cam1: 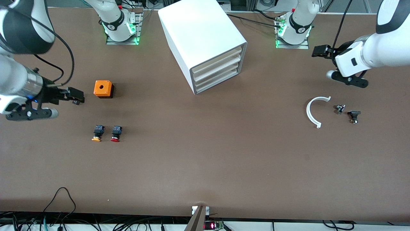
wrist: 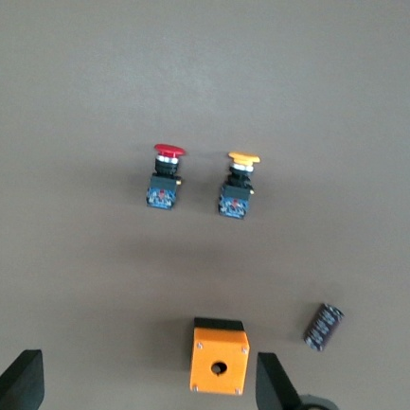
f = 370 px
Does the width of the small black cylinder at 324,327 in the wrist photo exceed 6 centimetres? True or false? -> False
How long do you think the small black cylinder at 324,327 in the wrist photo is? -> Approximately 6.8 centimetres
